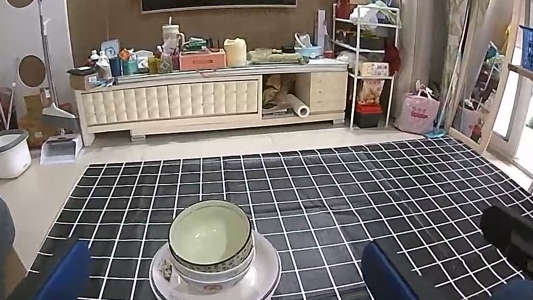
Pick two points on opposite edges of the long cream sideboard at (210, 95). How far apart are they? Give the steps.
Physical span: about 37.5 cm
Edges: (208, 71), (213, 130)
Span in the image = sqrt((213 - 208)^2 + (130 - 71)^2) = 59 px
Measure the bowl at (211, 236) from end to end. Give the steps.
Physical span: about 10.7 cm
Edges: (168, 238), (252, 235)
Span in the image = sqrt((252 - 168)^2 + (238 - 235)^2) = 84 px
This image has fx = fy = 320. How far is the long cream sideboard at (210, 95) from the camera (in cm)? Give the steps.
Distance from the camera = focal length * physical span / span in the image = 320 * 37.5 / 59 = 203.4 cm
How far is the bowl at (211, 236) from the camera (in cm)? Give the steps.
Distance from the camera = focal length * physical span / span in the image = 320 * 10.7 / 84 = 40.8 cm
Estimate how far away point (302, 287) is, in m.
0.440
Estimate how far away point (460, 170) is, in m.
0.702
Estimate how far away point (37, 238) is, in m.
1.155
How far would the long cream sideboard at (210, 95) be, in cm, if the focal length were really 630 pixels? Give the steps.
Distance from the camera = focal length * physical span / span in the image = 630 * 37.5 / 59 = 400.4 cm
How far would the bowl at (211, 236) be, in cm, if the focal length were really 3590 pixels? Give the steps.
Distance from the camera = focal length * physical span / span in the image = 3590 * 10.7 / 84 = 457.3 cm
